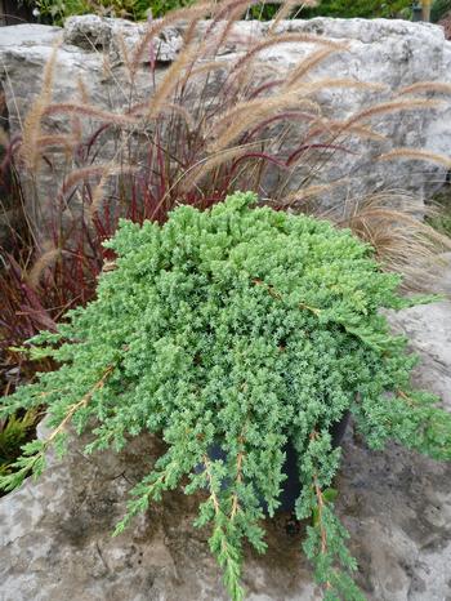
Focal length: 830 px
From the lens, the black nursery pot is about 108.7 cm away.
